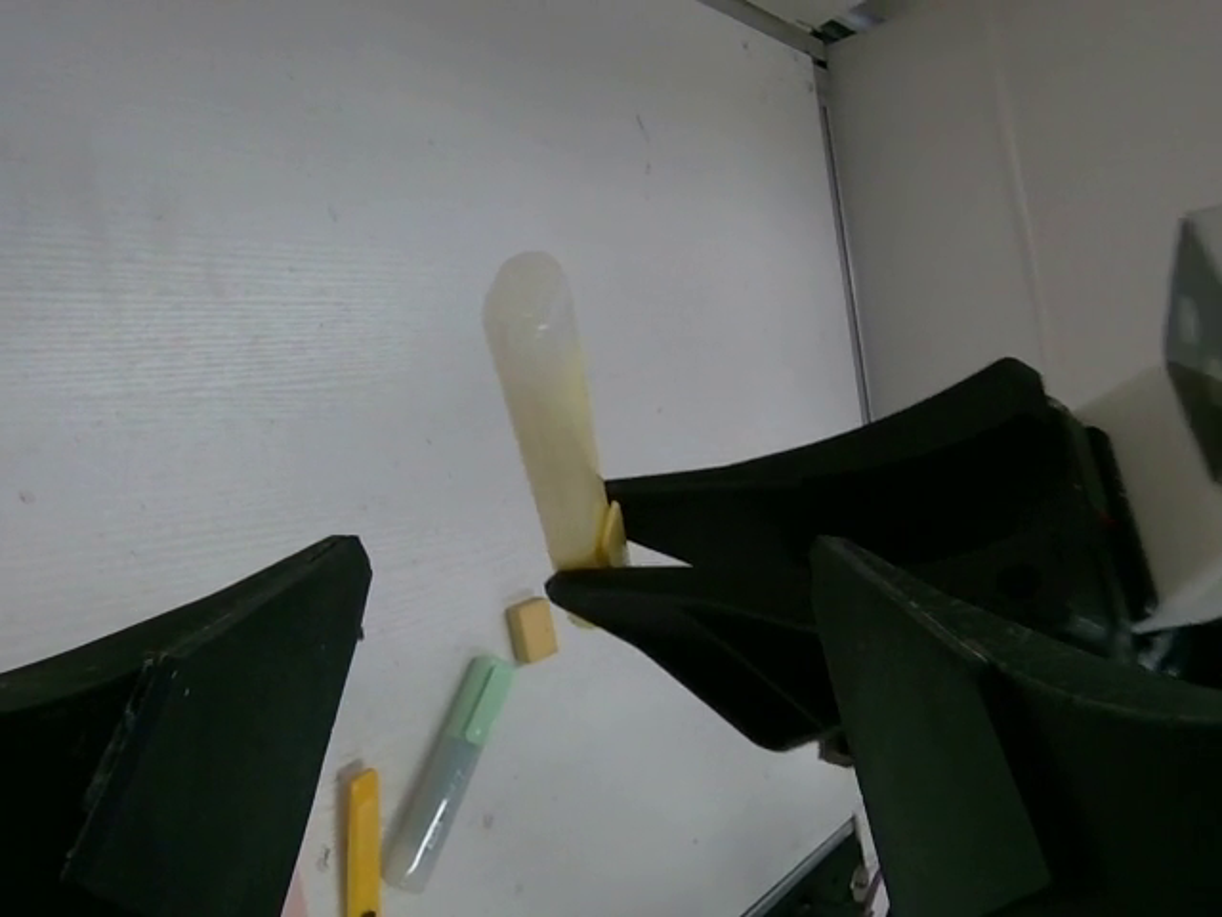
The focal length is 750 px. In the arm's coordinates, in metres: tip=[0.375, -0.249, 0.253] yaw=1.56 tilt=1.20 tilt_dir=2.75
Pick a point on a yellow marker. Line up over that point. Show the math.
Yellow marker: at (363, 791)
Where the gripper would land: (222, 572)
Error right in the picture ≈ 0.067 m
Error up in the picture ≈ -0.102 m
Picture right, in the arm's axes = (cos(yaw), sin(yaw)) = (cos(1.56), sin(1.56)) = (0.011, 1.000)
Picture up, in the arm's axes = (-sin(yaw), cos(yaw)) = (-1.000, 0.011)
Move = error right * picture right + error up * picture up = 0.067 * (0.011, 1.000) + (-0.102) * (-1.000, 0.011) = (0.103, 0.066) m
Target = tip + move = (0.375, -0.249) + (0.103, 0.066) = (0.478, -0.183) m
Distance to move = sqrt(0.103^2 + 0.066^2) = 0.122 m
Lined up before moving (within 0.02 m)? 0.122 >= 0.02, so no
